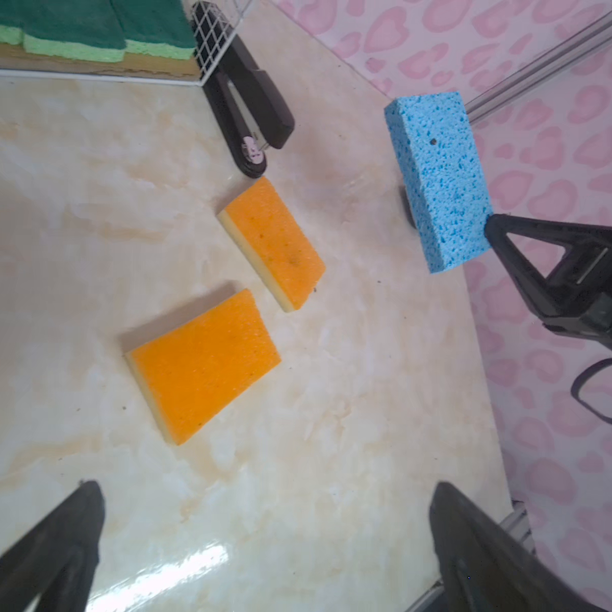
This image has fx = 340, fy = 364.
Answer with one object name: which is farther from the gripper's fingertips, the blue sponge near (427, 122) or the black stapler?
the black stapler
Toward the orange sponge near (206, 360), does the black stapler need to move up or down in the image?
down
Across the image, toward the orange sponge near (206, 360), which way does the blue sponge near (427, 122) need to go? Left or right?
left
